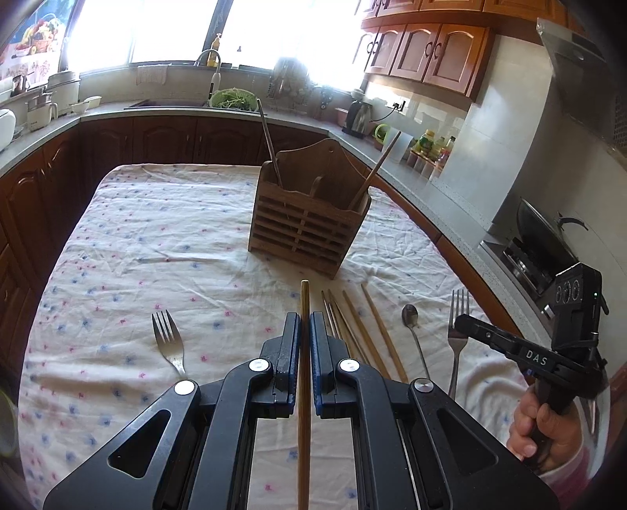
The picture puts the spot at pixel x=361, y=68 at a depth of 131cm.
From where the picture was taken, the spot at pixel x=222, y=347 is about 24cm away.
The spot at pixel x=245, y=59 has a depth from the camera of 129cm.
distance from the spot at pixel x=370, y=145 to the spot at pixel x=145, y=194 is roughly 119cm
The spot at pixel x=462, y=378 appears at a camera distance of 27cm.
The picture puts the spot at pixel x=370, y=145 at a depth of 123cm.
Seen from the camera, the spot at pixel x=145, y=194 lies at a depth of 40cm.
